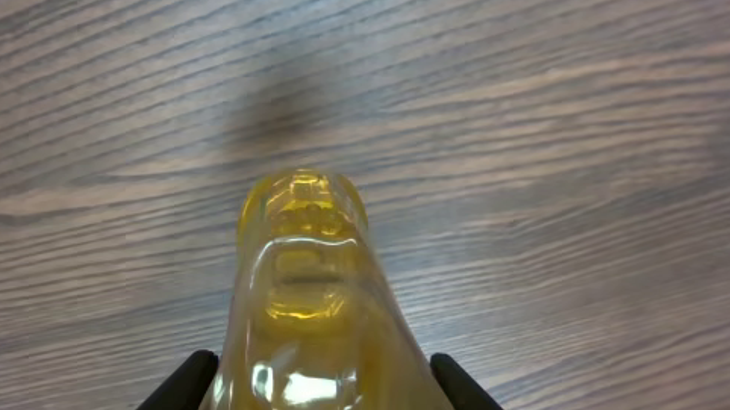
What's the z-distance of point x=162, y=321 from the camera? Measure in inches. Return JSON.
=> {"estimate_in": 10.0}
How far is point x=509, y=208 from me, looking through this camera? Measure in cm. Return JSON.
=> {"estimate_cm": 26.7}
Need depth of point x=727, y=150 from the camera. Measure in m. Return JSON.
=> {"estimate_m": 0.277}
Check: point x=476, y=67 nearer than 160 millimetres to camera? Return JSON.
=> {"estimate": false}
